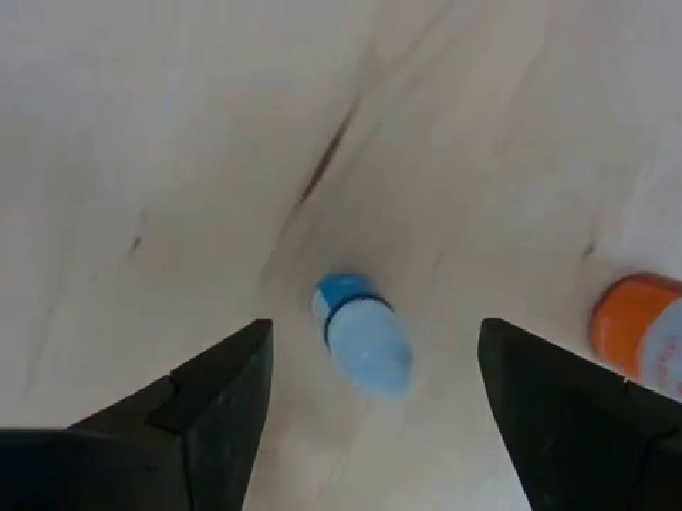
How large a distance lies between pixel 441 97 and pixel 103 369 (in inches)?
4.91

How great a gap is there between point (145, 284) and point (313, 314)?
0.049 meters

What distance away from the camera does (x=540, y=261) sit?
155 mm

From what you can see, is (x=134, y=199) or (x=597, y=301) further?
(x=597, y=301)

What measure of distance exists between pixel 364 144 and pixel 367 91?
0.047 feet

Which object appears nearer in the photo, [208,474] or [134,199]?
[208,474]

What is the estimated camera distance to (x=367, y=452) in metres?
0.156

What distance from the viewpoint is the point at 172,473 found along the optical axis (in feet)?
0.217

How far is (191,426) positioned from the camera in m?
0.068

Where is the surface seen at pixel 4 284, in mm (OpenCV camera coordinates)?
(-89, 8, 116)

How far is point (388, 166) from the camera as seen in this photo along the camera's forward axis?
5.31 inches

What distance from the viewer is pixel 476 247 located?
148mm

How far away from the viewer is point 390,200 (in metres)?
0.137

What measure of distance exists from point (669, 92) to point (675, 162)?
23 mm

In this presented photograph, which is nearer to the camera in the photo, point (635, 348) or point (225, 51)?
point (225, 51)

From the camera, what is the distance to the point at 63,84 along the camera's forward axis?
109 millimetres

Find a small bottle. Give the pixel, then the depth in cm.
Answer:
[363,331], 10.7 cm

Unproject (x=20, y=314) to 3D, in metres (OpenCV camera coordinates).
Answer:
(-0.086, 0.016, 0.119)
